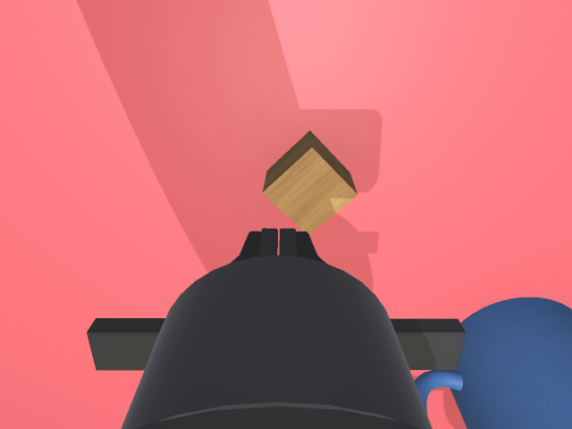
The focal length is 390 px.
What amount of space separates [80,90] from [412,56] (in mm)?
160

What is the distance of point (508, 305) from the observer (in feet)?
0.774

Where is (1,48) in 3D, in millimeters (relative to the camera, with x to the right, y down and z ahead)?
(-134, -78, 186)

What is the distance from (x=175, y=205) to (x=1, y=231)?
10.5cm

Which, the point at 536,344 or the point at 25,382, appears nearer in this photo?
the point at 536,344

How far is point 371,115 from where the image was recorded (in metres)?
0.195

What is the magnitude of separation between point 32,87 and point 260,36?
4.52 inches

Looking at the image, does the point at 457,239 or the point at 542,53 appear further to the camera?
the point at 457,239

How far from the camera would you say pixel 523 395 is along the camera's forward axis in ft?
0.625

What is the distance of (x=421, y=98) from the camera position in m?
0.190

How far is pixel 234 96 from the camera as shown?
19.2 centimetres

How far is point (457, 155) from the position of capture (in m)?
0.202

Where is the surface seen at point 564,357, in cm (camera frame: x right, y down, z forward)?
(13.9, 7.1, 19.6)

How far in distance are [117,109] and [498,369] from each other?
23.9 cm

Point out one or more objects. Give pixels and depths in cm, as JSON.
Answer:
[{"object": "block", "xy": [309, 184], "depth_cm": 17.8}, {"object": "mug", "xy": [512, 366], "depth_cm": 20.4}]

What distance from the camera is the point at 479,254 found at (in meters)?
0.227

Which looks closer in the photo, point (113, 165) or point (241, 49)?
point (241, 49)

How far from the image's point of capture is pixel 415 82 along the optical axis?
0.615ft
